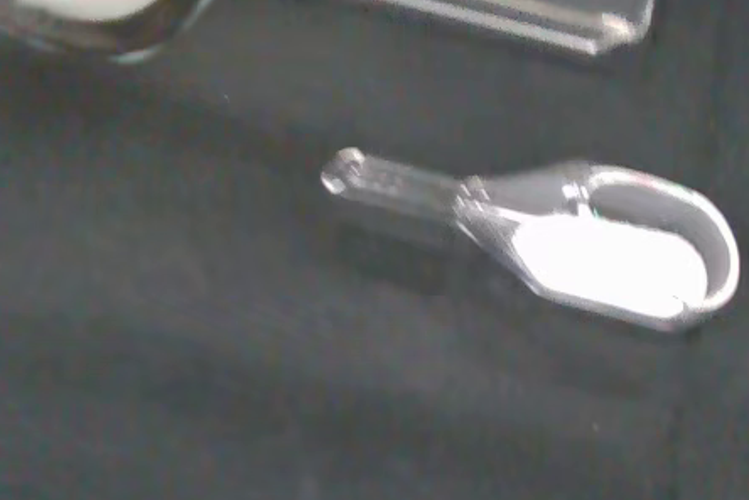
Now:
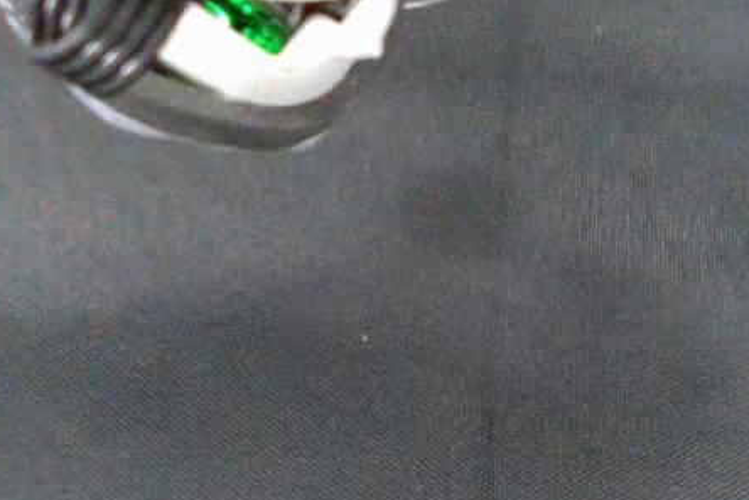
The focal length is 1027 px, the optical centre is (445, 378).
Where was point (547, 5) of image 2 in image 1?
[733, 175]
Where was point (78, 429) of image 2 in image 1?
[414, 464]
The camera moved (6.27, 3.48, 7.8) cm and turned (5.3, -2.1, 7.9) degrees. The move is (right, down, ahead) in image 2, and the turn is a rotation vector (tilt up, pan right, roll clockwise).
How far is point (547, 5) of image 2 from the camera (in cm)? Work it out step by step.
In image 1: (733, 175)
Lens distortion: small
With the camera's turn undone = (733, 175) rotated by (-5.3, 2.1, -7.9) degrees = (745, 231)
Disparity in y = 231 - 5 = 226 px
Pixels from centre = 231 - 378 = -147 px
Depth = (focal length · move down - pixels from centre · move ahead) / disparity = (1027 · 3.48 - (-147) · 7.8) / 226 = (3573.96 - (-1146.6)) / 226 = 4720.56 / 226 = 20.9 cm
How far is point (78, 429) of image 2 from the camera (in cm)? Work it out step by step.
In image 1: (414, 464)
Lens distortion: small
With the camera's turn undone = (414, 464) rotated by (-5.3, 2.1, -7.9) degrees = (470, 561)
Disparity in x = 470 - 78 = 392 px
Pixels from centre = 470 - 445 = 25 px
Depth = (focal length · move right - pixels from centre · move ahead) / disparity = (1027 · 6.27 - 25 · 7.8) / 392 = (6439.29 - 195) / 392 = 6244.29 / 392 = 15.9 cm
